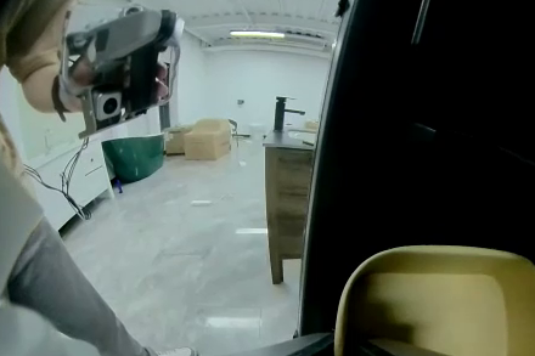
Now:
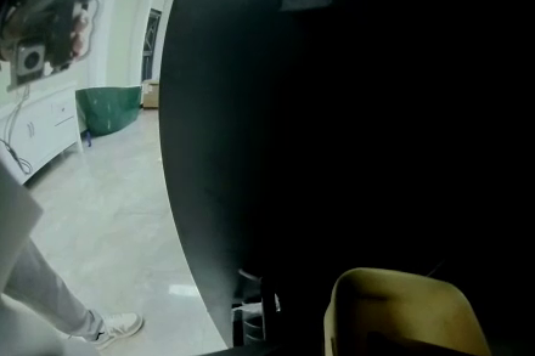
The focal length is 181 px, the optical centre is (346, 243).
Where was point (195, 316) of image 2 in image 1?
[247, 348]
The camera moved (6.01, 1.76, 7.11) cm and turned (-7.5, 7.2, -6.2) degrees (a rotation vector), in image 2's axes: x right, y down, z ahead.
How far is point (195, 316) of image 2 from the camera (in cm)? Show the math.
In image 1: (247, 348)
Lens distortion: too large to triangulate
Depth ≈ 59.3 cm
